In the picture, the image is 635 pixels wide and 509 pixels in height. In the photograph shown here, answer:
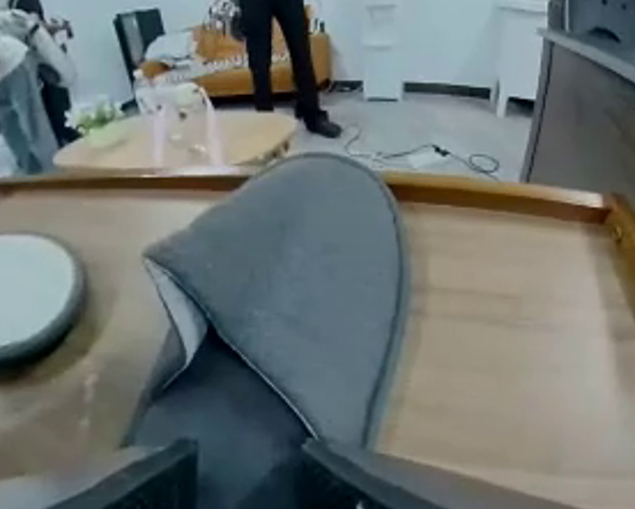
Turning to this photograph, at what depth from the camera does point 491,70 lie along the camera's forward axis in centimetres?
248.7

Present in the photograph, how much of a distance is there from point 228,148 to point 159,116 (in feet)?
0.68

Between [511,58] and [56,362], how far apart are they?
274.5 centimetres

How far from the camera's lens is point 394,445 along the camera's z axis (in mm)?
114

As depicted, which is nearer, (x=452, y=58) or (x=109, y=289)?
(x=109, y=289)

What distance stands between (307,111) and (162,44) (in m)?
1.94

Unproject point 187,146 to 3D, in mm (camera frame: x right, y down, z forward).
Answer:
(-360, -314, 923)

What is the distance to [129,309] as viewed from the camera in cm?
17.1

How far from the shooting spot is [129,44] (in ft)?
8.85

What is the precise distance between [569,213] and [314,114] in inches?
83.90

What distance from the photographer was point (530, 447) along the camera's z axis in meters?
0.11

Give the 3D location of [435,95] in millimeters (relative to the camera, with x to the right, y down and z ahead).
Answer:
(975, -1266, 2698)

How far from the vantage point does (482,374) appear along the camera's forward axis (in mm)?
131

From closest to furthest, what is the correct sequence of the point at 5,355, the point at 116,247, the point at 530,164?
1. the point at 5,355
2. the point at 116,247
3. the point at 530,164

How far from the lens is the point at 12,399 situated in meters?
0.12

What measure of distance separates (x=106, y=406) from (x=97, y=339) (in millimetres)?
43

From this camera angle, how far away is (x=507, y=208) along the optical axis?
200 mm

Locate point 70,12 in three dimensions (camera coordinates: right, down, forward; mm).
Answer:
(-2330, -2498, 2546)

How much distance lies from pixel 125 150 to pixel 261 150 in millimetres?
501

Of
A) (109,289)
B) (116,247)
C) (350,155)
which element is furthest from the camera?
(350,155)

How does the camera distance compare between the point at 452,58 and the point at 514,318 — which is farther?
the point at 452,58

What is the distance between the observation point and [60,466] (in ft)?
0.34

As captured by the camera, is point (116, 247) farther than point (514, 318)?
Yes
